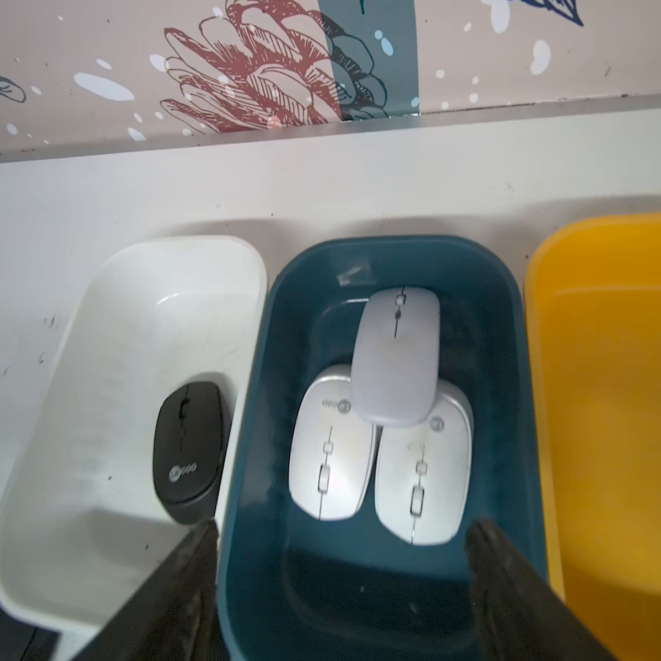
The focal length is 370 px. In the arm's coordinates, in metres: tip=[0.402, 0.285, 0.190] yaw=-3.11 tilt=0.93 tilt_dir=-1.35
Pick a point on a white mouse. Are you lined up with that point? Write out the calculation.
White mouse: at (426, 453)
Spot straight below the gripper: (404, 524)
Offset right in the image ≈ 0.016 m
Offset up in the image ≈ 0.039 m
Image right, in the arm's axes = (cos(yaw), sin(yaw)) = (cos(-3.11), sin(-3.11)) = (-1.000, -0.032)
Image up, in the arm's axes = (-sin(yaw), cos(yaw)) = (0.032, -1.000)
Move = offset right × image right + offset up × image up = 0.016 × (-1.000, -0.032) + 0.039 × (0.032, -1.000) = (-0.015, -0.040) m
Target = tip + move = (0.402, 0.285) + (-0.015, -0.040) = (0.387, 0.245) m
Distance to move = √((-0.015)² + (-0.040)²) = 0.043 m
Lined up (within 0.02 m)? 0.043 ≥ 0.02, so no
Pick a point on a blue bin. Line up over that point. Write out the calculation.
Blue bin: at (330, 590)
Spot straight below the gripper: (404, 524)
Offset right in the image ≈ -0.051 m
Offset up in the image ≈ -0.037 m
Image right, in the arm's axes = (cos(yaw), sin(yaw)) = (cos(-3.11), sin(-3.11)) = (-1.000, -0.032)
Image up, in the arm's axes = (-sin(yaw), cos(yaw)) = (0.032, -1.000)
Move = offset right × image right + offset up × image up = -0.051 × (-1.000, -0.032) + (-0.037) × (0.032, -1.000) = (0.050, 0.039) m
Target = tip + move = (0.402, 0.285) + (0.050, 0.039) = (0.452, 0.324) m
Distance to move = √(0.050² + 0.039²) = 0.063 m
Lined up already (within 0.02 m)? 0.063 ≥ 0.02, so no
